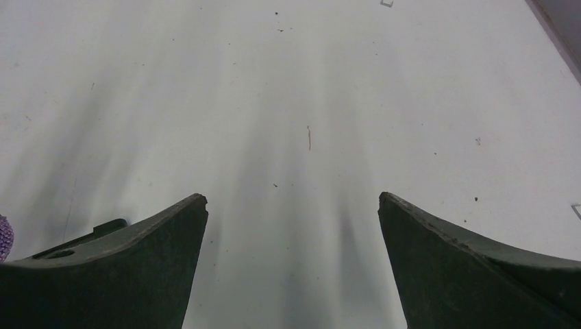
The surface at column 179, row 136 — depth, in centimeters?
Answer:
Roughly 26.9 centimeters from the viewpoint.
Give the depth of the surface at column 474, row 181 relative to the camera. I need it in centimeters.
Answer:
22.6 centimeters, roughly.
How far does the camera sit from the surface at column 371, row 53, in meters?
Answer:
I'd say 0.305 meters.
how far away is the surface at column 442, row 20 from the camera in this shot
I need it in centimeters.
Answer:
Maybe 32.3 centimeters.
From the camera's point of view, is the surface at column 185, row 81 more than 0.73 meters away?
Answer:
Nope.
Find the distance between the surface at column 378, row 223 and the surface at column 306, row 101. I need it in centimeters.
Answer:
~13.0 centimeters
